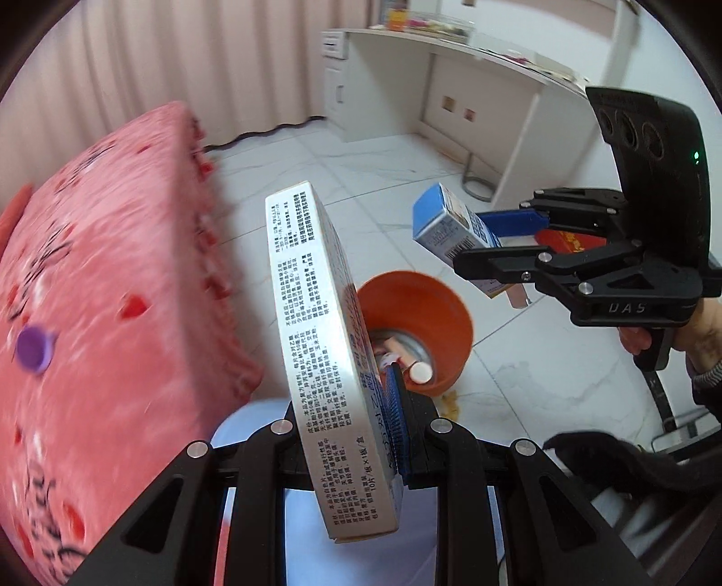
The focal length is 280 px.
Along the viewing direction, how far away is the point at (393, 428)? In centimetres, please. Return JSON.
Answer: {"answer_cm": 8.4}
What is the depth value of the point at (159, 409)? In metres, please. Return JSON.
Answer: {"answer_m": 0.215}
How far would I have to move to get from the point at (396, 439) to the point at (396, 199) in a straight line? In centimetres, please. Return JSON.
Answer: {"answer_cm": 121.1}
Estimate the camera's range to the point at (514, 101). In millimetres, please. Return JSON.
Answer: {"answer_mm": 902}
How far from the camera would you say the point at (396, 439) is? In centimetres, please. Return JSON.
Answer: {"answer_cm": 7.9}
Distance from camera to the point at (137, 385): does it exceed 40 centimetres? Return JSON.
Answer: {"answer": false}
